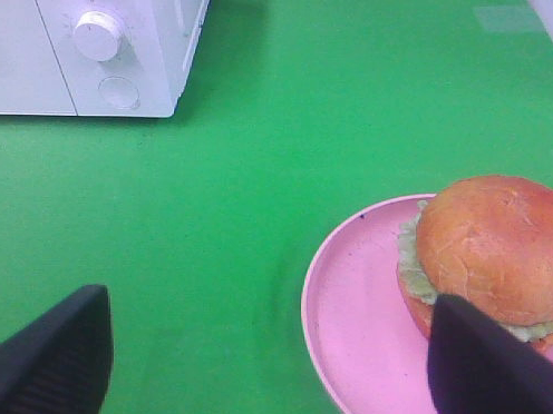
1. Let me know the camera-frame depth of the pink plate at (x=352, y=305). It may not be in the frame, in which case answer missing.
40.0 cm.
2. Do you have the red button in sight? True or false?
False.
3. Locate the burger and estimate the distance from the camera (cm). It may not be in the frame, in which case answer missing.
(x=502, y=245), 30.8 cm
